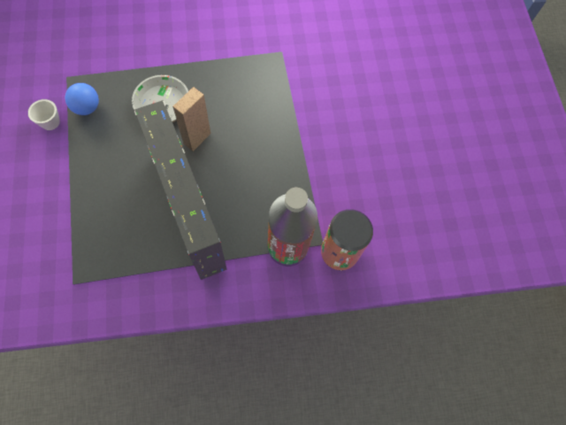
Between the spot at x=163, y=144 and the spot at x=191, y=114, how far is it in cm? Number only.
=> 10.0
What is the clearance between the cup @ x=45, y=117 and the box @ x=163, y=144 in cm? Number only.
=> 18.3
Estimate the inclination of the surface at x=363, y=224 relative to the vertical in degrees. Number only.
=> 89
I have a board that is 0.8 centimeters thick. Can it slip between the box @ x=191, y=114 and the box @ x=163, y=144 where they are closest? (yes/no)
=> Yes
